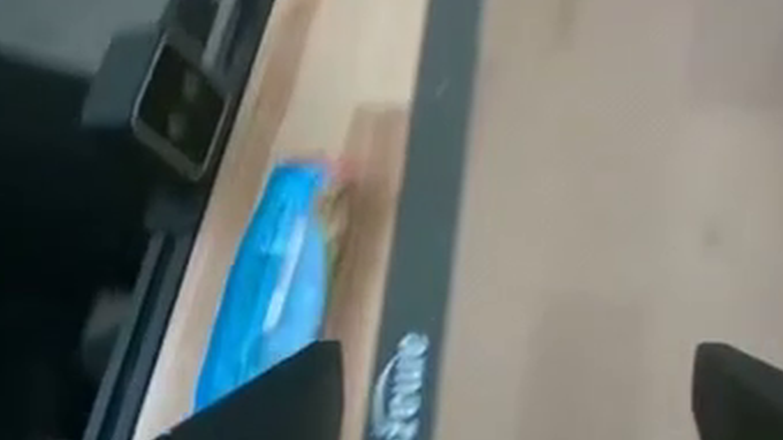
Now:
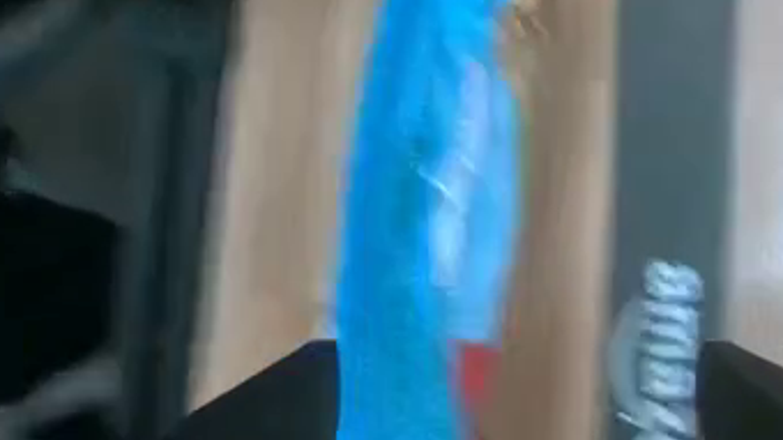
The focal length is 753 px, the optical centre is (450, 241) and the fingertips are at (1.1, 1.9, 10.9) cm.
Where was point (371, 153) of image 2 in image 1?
[244, 261]
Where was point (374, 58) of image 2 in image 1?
[256, 215]
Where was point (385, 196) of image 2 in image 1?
[248, 283]
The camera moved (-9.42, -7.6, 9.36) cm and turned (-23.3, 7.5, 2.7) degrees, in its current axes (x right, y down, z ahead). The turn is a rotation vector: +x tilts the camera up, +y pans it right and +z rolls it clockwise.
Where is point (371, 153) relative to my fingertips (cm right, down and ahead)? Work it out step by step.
Match in image 1: (244, 261)
Lens distortion: small
Without the rotation = (244, 261) rotated by (23.3, -7.5, -2.7) degrees = (105, -53)
Shift in x = 105 - 371 = -266 px
Pixels from centre = 105 - 450 = -345 px
Depth = (focal length × move right - pixels from centre × move ahead) / shift = (753 × (-9.42) - (-345) × 9.36) / (-266) = (-7093.26 - (-3229.2)) / (-266) = -3864.06 / (-266) = 14.5 cm
Right of the camera = (x - centre x) × depth / focal length = (371 - 450) × 14.5 / 753 = -1.5 cm
Down from the camera = (y - centre y) × depth / focal length = (153 - 241) × 14.5 / 753 = -1.7 cm
Offset = (right, down, depth) - fingertips = (-1.5, -1.7, 14.5) - (1.1, 1.9, 10.9) = (-2.6, -3.6, 3.6) cm
Would the fingertips close on that exact spot? no
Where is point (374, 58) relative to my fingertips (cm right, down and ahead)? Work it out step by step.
Match in image 1: (256, 215)
Lens distortion: small
Without the rotation = (256, 215) rotated by (23.3, -7.5, -2.7) degrees = (109, -111)
Shift in x = 109 - 374 = -265 px
Pixels from centre = 109 - 450 = -341 px
Depth = (focal length × move right - pixels from centre × move ahead) / shift = (753 × (-9.42) - (-341) × 9.36) / (-265) = (-7093.26 - (-3191.76)) / (-265) = -3901.5 / (-265) = 14.7 cm
Right of the camera = (x - centre x) × depth / focal length = (374 - 450) × 14.7 / 753 = -1.5 cm
Down from the camera = (y - centre y) × depth / focal length = (58 - 241) × 14.7 / 753 = -3.6 cm
Offset = (right, down, depth) - fingertips = (-1.5, -3.6, 14.7) - (1.1, 1.9, 10.9) = (-2.6, -5.5, 3.8) cm
Would the fingertips close on that exact spot? no
